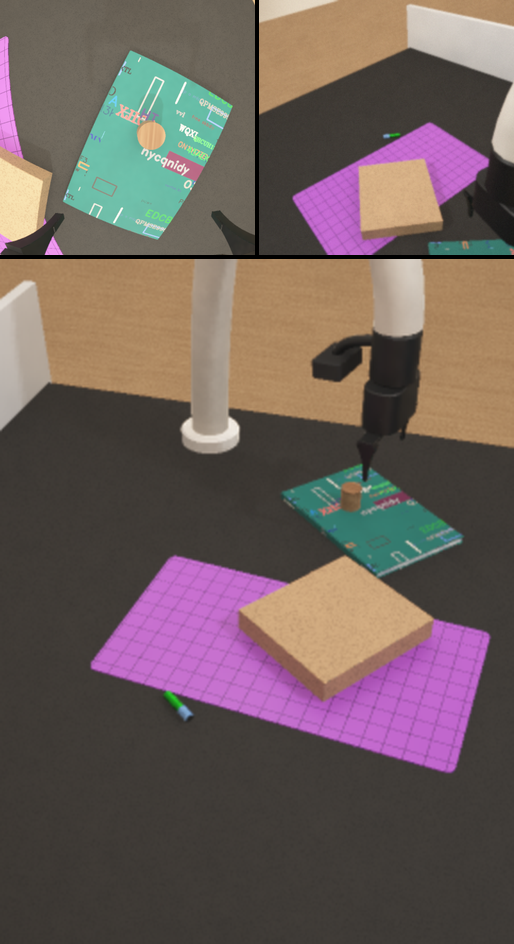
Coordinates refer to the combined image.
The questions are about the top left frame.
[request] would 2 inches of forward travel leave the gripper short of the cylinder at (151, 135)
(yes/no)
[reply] yes
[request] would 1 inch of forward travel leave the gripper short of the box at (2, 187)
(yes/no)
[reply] yes
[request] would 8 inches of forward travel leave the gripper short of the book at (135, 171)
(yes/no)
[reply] no
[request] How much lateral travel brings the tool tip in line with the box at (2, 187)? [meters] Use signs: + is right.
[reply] -0.190
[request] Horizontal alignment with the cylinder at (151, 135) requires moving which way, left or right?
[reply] right
